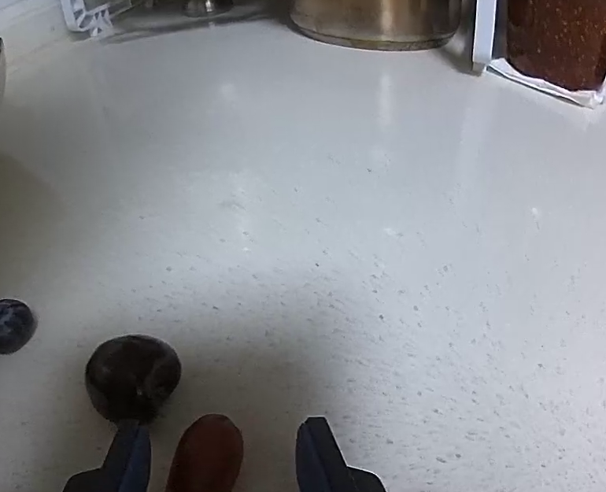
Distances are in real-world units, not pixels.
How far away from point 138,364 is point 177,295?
0.050 m

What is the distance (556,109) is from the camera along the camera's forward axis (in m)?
0.302

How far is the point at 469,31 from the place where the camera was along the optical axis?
40.2 centimetres

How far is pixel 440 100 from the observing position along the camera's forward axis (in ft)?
0.985

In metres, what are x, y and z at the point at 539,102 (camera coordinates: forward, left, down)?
(0.308, -0.171, -0.104)

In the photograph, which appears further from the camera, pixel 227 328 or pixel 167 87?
pixel 167 87

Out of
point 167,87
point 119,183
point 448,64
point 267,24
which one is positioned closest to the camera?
point 119,183

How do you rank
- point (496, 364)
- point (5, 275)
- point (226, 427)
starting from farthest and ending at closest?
point (5, 275) > point (496, 364) > point (226, 427)

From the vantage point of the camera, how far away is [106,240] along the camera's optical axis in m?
0.201

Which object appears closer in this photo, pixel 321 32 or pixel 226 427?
pixel 226 427

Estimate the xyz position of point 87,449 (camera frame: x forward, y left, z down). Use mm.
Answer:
(128, 65, 62)

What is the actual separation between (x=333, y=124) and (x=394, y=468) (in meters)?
0.196

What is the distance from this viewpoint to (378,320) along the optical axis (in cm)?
16.7

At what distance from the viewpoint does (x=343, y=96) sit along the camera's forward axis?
0.301 m

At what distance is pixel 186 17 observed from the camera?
47.1 centimetres

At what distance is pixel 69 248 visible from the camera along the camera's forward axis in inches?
7.78

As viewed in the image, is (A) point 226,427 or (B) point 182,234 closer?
(A) point 226,427

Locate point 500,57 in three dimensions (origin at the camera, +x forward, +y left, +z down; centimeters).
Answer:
(35.4, -16.5, -15.5)

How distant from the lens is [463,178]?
0.762 ft

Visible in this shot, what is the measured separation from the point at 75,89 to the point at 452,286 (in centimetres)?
31.6

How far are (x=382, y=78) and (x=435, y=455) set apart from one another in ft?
0.865

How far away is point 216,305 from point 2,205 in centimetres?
14.9

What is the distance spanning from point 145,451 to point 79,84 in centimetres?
34.0
